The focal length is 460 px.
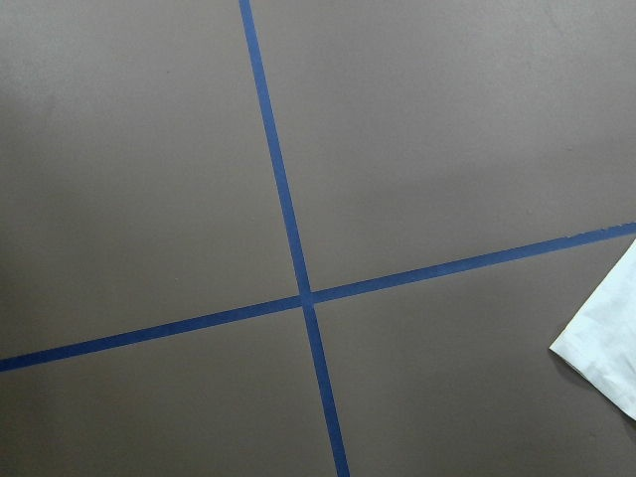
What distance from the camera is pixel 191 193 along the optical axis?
0.41 m

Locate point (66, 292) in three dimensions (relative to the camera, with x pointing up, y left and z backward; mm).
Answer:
(-44, 215, -394)

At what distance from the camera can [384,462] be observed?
0.37 meters

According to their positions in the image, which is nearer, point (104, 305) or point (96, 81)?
point (104, 305)

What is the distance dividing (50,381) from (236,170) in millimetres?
235

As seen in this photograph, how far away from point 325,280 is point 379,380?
3.66 inches

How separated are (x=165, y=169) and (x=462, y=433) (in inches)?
13.25

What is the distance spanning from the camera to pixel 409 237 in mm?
399

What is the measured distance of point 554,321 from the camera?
0.39 meters

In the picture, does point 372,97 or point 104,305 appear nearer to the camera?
point 104,305

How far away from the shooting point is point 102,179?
40.9cm

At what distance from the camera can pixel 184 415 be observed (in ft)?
1.24

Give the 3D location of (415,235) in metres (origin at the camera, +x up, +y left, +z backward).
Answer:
(0.005, -0.084, -0.400)

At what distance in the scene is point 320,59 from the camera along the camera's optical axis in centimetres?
42.5

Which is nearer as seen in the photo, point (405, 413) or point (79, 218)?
point (405, 413)

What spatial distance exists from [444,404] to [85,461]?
0.29 m

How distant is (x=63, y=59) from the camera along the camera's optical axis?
16.79 inches

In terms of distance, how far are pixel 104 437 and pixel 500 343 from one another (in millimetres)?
335

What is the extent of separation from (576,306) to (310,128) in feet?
0.90

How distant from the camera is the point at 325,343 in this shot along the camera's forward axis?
387 millimetres

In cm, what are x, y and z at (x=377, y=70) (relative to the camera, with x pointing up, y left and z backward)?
(15.7, -5.4, -42.3)
